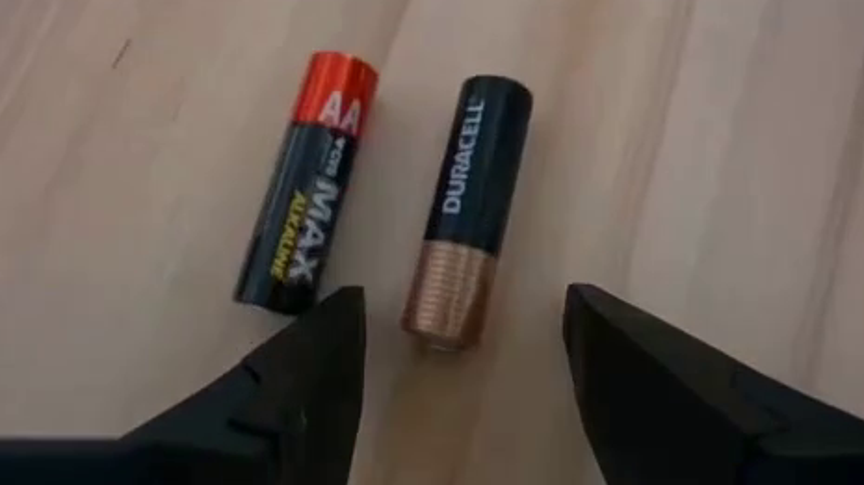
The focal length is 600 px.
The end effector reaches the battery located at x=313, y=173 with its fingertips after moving 2.6 cm left, 2.5 cm up and 0.3 cm forward.
